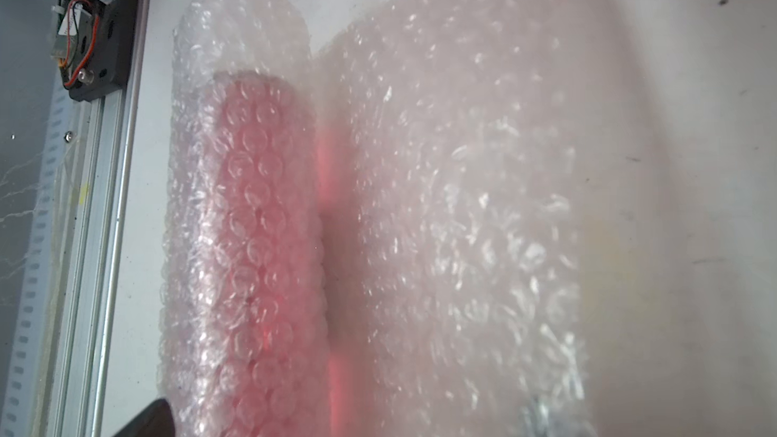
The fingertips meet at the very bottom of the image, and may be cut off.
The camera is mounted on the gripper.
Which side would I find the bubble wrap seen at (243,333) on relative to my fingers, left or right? Left for the bubble wrap seen at (243,333).
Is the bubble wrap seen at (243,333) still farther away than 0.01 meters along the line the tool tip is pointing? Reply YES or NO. YES
